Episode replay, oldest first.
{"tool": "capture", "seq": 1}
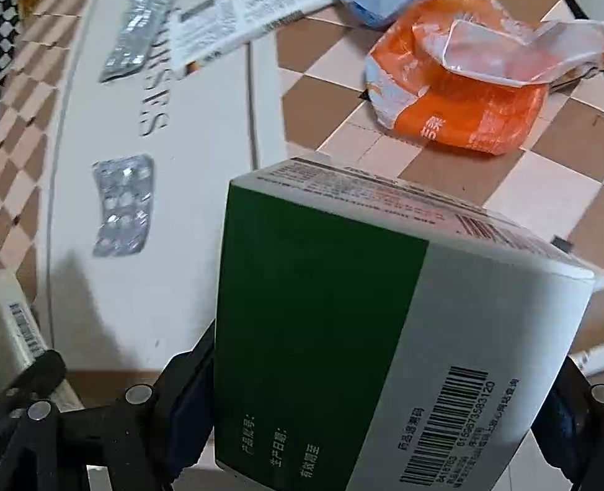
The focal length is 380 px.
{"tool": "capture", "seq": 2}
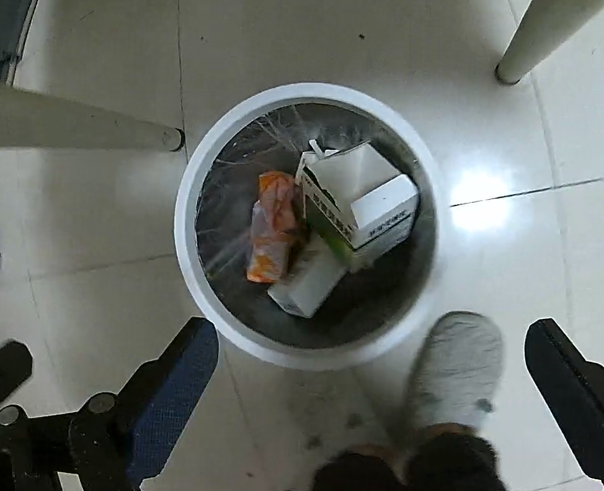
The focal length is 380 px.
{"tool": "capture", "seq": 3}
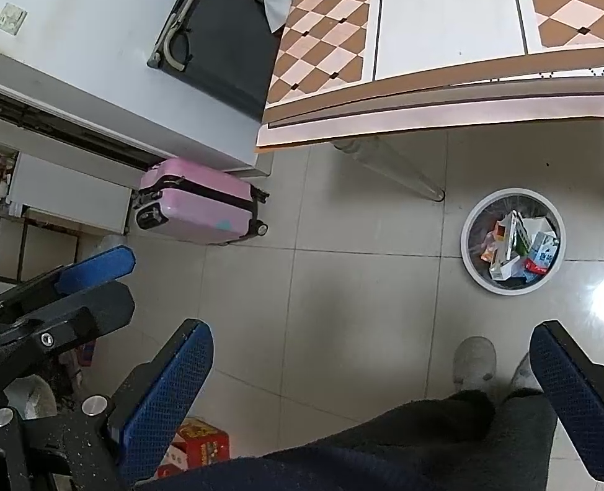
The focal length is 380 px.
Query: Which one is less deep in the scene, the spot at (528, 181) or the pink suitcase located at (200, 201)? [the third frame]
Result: spot at (528, 181)
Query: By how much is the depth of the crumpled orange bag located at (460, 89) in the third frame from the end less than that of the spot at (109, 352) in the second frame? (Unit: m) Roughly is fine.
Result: 0.53
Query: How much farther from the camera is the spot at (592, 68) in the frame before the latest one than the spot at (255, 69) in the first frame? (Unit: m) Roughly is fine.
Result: 0.11
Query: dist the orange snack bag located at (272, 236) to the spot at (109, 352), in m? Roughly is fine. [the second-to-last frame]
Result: 0.57
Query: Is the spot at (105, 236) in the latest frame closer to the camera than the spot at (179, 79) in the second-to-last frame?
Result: No.
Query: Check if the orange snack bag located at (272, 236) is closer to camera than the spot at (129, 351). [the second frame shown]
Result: Yes.
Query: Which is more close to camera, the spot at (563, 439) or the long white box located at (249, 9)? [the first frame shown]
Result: spot at (563, 439)
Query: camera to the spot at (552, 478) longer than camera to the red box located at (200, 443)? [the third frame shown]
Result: No.
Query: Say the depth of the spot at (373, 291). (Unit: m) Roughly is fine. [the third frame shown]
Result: 1.29
